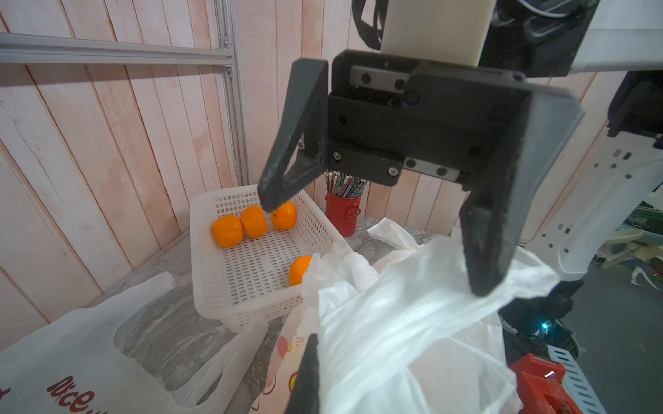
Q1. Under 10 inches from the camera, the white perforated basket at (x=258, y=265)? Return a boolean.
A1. False

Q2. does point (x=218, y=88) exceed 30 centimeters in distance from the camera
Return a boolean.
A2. True

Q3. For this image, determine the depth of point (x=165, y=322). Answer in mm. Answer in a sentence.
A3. The camera is separated from point (x=165, y=322) by 403 millimeters.

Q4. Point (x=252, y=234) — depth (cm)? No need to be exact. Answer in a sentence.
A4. From where the picture was taken, point (x=252, y=234) is about 55 centimeters away.

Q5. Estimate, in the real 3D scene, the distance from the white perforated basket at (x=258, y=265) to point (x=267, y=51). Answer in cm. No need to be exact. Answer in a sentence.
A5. The Euclidean distance from the white perforated basket at (x=258, y=265) to point (x=267, y=51) measures 53 centimeters.

